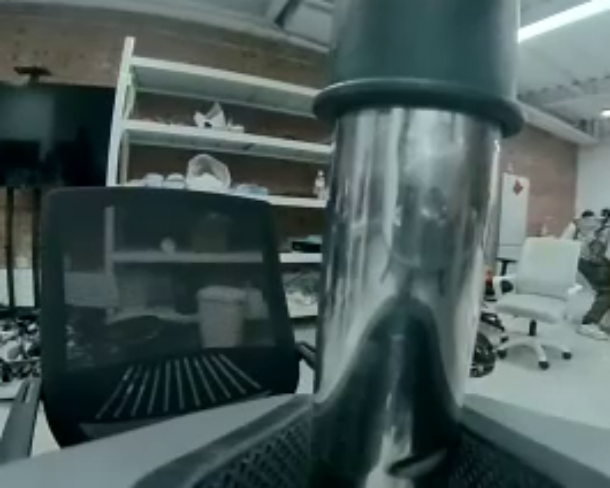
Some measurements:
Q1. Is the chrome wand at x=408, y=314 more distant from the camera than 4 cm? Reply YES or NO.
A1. YES

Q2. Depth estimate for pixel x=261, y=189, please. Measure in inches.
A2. 106.2 in

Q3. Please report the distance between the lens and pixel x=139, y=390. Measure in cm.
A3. 64.8 cm

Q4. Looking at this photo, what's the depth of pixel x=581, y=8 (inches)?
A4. 69.6 in

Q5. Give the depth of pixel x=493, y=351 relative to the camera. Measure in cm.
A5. 215.7 cm

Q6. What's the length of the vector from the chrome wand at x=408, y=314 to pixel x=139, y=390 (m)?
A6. 0.723 m

